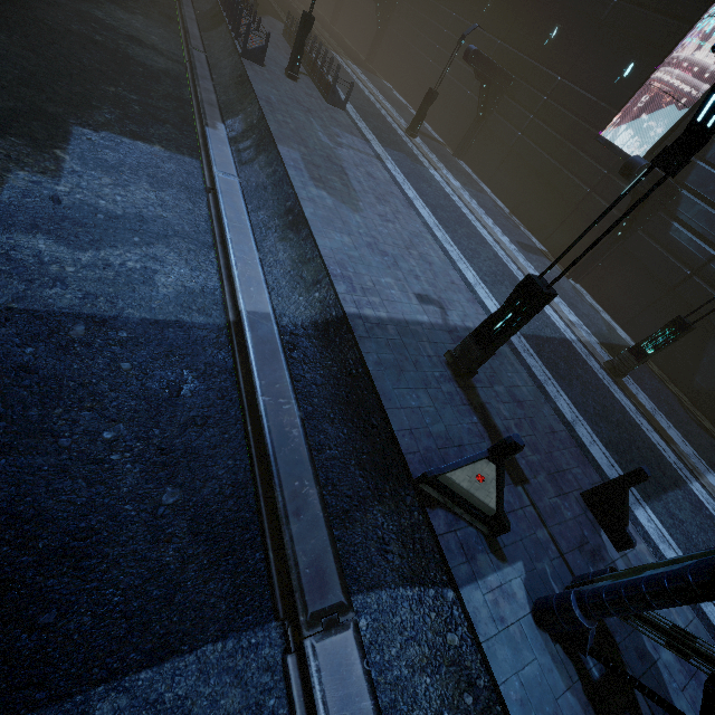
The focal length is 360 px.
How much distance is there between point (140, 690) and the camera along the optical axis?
364cm

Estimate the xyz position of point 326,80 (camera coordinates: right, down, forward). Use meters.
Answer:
(-1.51, -13.55, 17.52)

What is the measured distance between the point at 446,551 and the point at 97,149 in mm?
11663

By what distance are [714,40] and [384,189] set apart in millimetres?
13819

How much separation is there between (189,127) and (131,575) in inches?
509

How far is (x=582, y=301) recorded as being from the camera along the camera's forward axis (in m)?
15.9

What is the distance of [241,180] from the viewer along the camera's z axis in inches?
428

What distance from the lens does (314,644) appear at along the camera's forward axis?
394 centimetres

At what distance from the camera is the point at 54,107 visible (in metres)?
9.12

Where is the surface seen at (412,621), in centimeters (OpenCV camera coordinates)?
(75, 356, 482)

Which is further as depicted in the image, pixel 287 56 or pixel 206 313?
pixel 287 56

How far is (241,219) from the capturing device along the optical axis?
27.8 ft

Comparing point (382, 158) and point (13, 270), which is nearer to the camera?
point (13, 270)

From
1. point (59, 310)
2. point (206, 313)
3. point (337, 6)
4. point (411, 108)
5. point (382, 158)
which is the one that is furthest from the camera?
point (337, 6)

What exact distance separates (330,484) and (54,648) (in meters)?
3.54

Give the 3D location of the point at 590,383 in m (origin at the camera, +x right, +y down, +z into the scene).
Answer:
(6.98, 0.79, 10.72)

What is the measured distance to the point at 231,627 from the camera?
429 centimetres

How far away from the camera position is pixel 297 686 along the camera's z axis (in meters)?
4.05

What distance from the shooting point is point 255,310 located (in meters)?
6.78

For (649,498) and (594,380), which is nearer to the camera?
(649,498)

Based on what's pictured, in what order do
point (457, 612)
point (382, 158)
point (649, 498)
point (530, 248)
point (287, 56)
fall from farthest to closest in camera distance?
point (287, 56)
point (530, 248)
point (382, 158)
point (649, 498)
point (457, 612)

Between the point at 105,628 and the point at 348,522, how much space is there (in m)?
3.09

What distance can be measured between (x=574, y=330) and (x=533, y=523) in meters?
9.31
